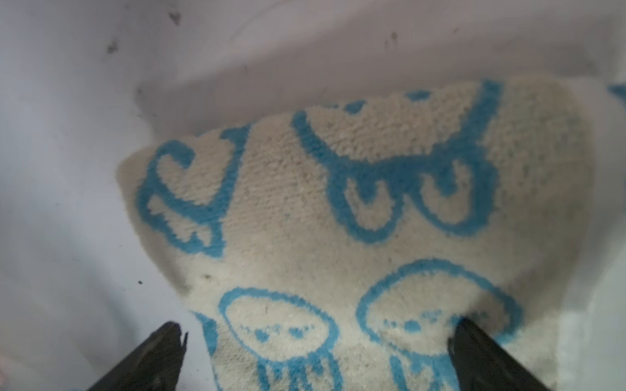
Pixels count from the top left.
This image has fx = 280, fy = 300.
estimated 3D distance, the folded towel at <351, 190> to point <565, 73>	6 cm.
Distance (point <83, 106>, point <116, 289>)	12 cm.
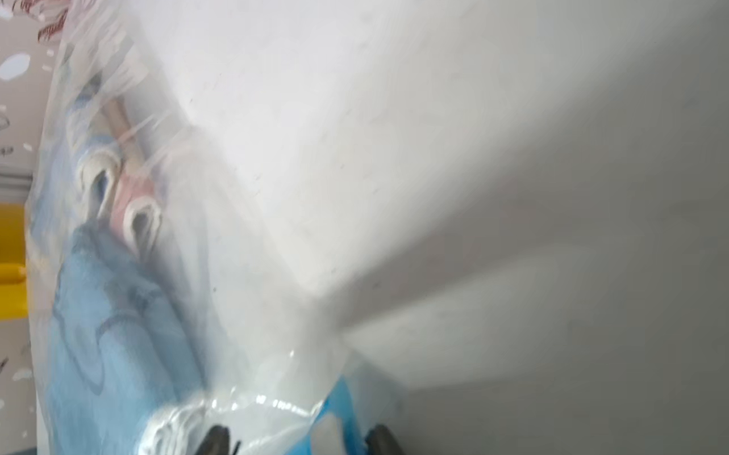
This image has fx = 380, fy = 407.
estimated 3D distance, the folded towel at <107, 332> to point <320, 341>	11 cm.
Distance (point <646, 439>, point <16, 186>)	92 cm.
